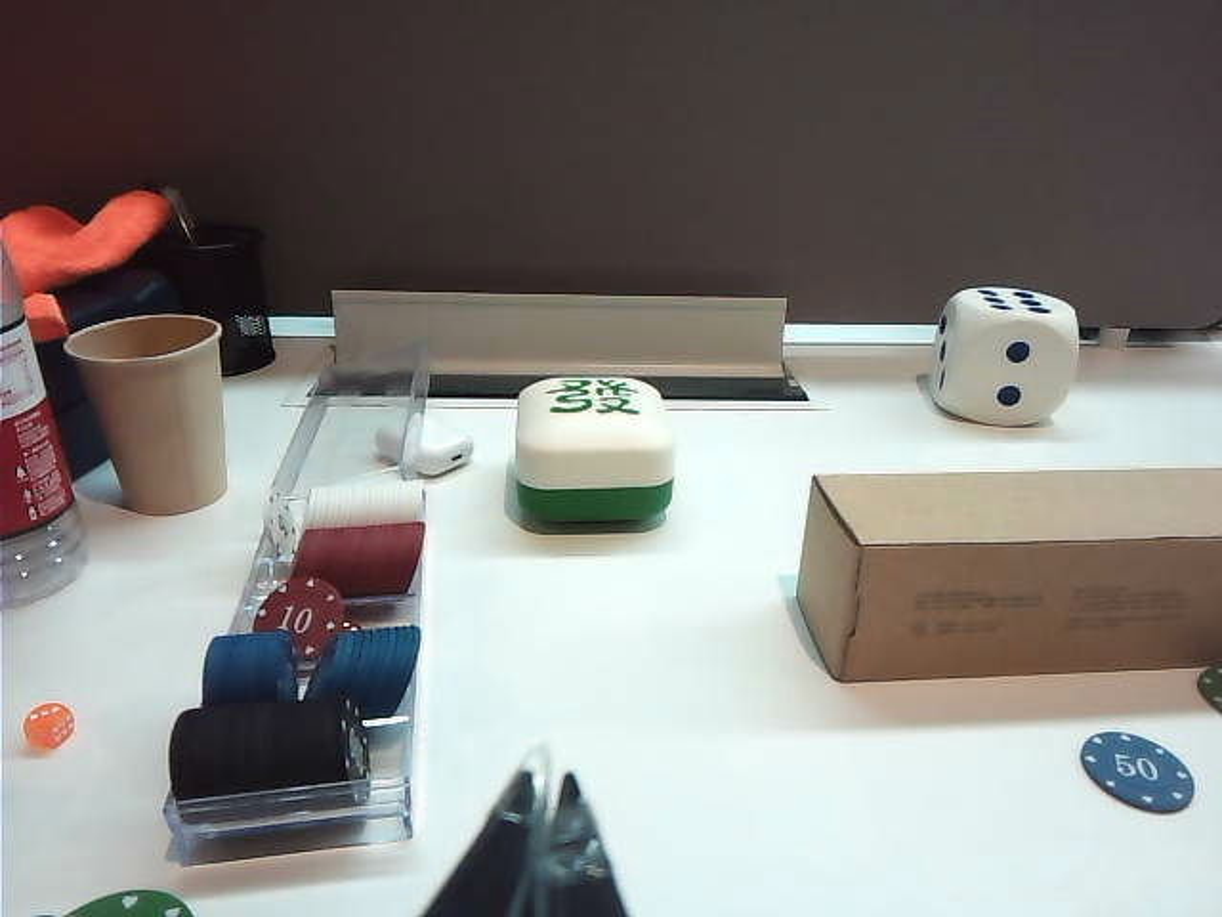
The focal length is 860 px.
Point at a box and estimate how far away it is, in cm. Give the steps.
Position in the image: (999, 572)
Opposite edges: (1008, 472), (1013, 672)
Size in the image = √((1013 - 1008)² + (672 - 472)²) = 200 px
Real size ≈ 8.9 cm
Depth = focal length · real size / size in the image = 860 · 8.9 / 200 = 38.3 cm
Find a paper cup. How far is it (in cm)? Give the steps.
Position in the image: (149, 367)
Opposite edges: (142, 316), (150, 512)
Size in the image = √((150 - 142)² + (512 - 316)²) = 196 px
Real size ≈ 10.8 cm
Depth = focal length · real size / size in the image = 860 · 10.8 / 196 = 47.4 cm
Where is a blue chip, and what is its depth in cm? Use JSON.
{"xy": [1131, 768], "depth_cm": 32.7}
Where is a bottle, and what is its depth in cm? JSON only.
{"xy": [41, 514], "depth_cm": 39.3}
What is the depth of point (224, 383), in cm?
65.0
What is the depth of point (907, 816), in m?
0.306
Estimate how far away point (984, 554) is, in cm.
34.9
